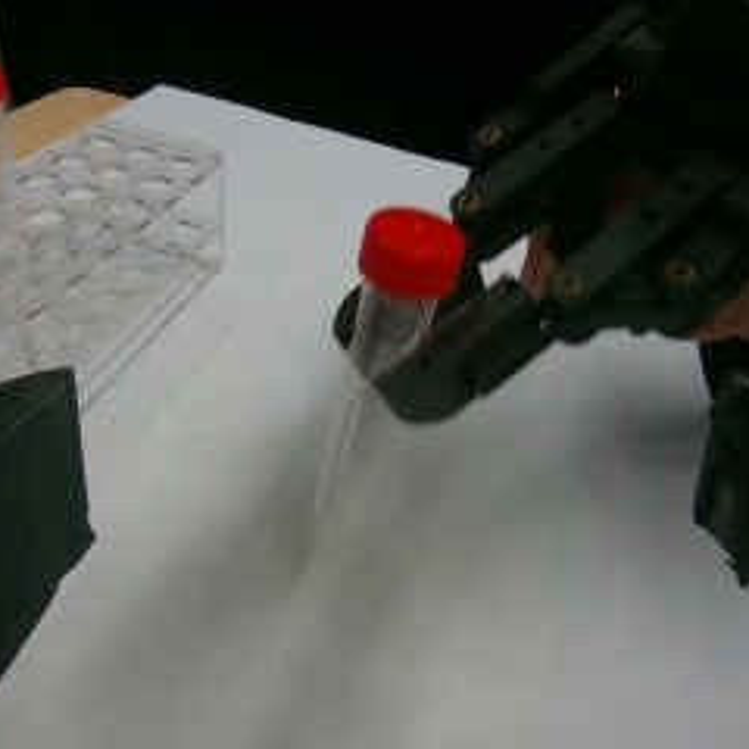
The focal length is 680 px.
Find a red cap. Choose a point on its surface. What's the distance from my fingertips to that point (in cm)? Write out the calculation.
Where the fingertips would meet: pixel (385, 420), depth ≈ 11.4 cm
Red cap: pixel (413, 248), depth ≈ 13.3 cm
Forward = object depth − fingertip depth = 13.3 − 11.4 = 1.9 cm
Right of the fingertips ≈ 0.7 cm
Down from the fingertips ≈ -3.2 cm
Total distance = √(forward² + right² + down²) = √(1.9² + 0.7² + (-3.2)²) = 3.8 cm
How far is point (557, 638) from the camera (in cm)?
24.7
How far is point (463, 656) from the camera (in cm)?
23.9
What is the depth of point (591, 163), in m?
0.18
